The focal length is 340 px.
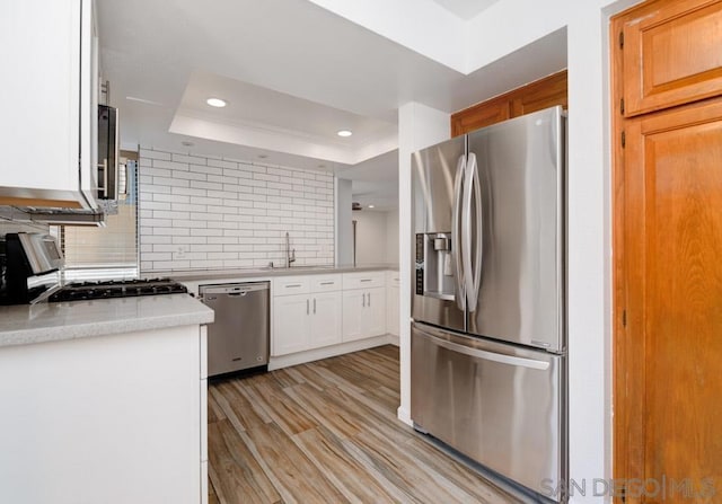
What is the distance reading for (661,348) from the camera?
132 centimetres

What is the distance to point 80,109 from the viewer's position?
1.05m

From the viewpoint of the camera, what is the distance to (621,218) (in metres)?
1.43

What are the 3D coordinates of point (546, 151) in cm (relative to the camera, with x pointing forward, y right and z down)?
(152, 83, -45)

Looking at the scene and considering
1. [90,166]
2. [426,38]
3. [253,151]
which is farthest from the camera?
[253,151]

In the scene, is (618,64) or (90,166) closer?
(90,166)

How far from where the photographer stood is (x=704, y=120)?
1.23m

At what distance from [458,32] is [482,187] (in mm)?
966

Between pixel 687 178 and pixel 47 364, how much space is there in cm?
228

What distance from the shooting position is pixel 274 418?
7.73 ft

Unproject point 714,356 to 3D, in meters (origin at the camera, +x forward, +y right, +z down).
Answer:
(1.21, 1.27, 0.38)

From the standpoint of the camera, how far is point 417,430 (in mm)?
2191

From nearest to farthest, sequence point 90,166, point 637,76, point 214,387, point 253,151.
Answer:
point 90,166 < point 637,76 < point 214,387 < point 253,151

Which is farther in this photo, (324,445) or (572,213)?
(324,445)

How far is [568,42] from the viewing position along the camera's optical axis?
156cm

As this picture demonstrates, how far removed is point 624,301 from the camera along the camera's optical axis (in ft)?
4.68

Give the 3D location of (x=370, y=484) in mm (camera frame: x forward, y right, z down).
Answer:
(1698, 48, 1168)

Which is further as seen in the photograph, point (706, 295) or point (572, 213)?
point (572, 213)

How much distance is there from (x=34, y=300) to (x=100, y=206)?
55cm

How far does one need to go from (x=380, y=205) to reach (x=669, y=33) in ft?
23.4

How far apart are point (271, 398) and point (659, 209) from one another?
2.68 m

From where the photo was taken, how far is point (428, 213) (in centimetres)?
208

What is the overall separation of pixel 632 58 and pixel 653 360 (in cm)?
123
